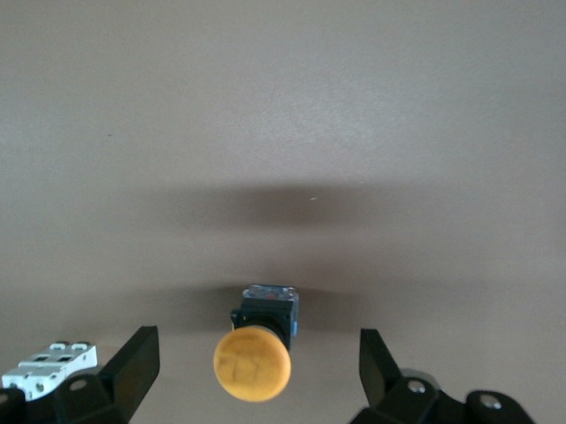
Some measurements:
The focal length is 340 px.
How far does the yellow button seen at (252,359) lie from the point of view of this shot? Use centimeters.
approximately 16 centimeters
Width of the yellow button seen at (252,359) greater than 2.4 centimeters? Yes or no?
yes
